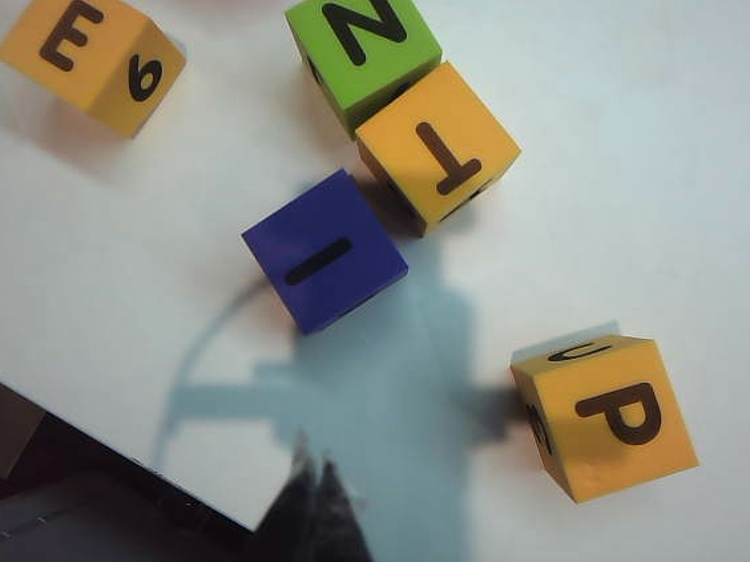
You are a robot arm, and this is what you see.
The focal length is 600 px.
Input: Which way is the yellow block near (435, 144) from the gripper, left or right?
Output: right
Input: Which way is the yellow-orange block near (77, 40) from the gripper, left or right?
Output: left
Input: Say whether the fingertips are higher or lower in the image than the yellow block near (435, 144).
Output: lower
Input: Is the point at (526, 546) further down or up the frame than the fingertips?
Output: down
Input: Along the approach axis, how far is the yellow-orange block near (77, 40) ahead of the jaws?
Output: ~20.4 centimeters
